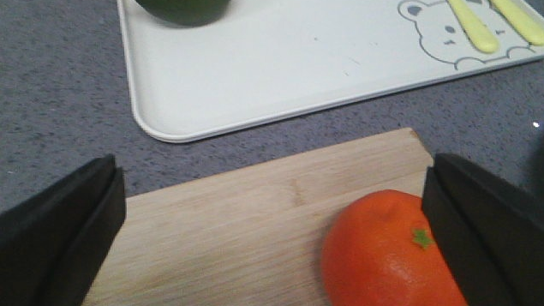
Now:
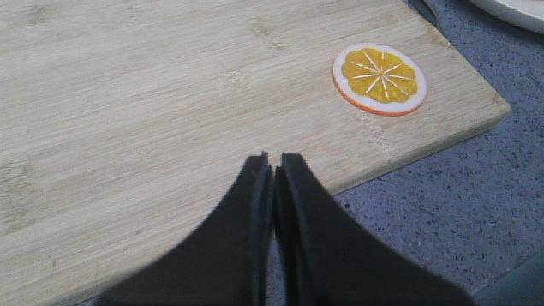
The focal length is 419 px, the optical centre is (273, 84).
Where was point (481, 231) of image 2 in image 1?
out of view
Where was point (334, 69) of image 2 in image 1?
out of view
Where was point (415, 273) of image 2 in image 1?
on the gripper
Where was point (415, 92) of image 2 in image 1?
out of view
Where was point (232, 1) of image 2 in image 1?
out of view
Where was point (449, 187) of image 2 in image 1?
out of view
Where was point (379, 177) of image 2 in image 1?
out of view
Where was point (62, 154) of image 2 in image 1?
out of view
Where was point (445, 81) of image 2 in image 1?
out of view
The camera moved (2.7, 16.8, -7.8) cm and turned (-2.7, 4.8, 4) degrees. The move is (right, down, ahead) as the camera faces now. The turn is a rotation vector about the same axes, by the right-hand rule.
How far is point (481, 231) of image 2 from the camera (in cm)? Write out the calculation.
In image 1: out of view, so can't triangulate
Estimated depth ≈ 22.5 cm
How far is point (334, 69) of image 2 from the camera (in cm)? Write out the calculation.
In image 1: out of view, so can't triangulate
Estimated depth ≈ 26.3 cm
